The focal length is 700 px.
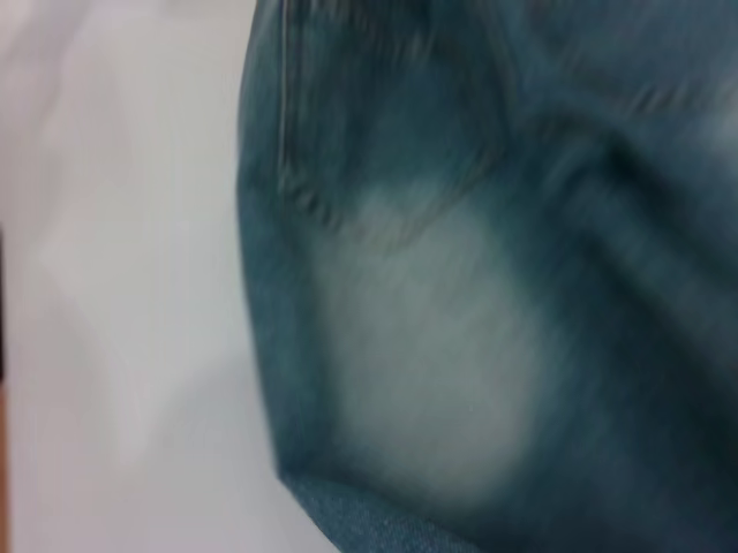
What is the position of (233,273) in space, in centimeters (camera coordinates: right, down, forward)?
(-7.3, -0.2, 35.4)

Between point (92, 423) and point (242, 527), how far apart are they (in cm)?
9.9

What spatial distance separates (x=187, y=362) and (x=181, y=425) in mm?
32

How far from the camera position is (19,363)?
361mm

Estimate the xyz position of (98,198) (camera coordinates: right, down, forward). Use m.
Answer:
(-0.167, -0.048, 0.421)

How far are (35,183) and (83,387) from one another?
0.176 metres

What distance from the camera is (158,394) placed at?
0.324m

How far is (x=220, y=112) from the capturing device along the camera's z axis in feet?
1.432

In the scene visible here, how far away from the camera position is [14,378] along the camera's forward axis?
356mm

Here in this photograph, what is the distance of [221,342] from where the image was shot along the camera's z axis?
33.1cm

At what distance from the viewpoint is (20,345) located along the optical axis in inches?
14.52

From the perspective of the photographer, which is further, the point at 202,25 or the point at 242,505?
the point at 202,25

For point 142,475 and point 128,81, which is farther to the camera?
point 128,81

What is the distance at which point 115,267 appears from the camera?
15.02 inches

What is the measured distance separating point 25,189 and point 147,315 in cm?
16.1

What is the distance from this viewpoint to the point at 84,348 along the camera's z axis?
354mm

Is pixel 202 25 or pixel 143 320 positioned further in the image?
pixel 202 25

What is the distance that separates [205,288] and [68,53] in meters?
0.291

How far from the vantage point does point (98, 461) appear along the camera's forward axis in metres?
0.312

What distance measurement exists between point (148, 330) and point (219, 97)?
171 mm

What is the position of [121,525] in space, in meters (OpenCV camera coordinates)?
(-0.105, 0.102, 0.290)
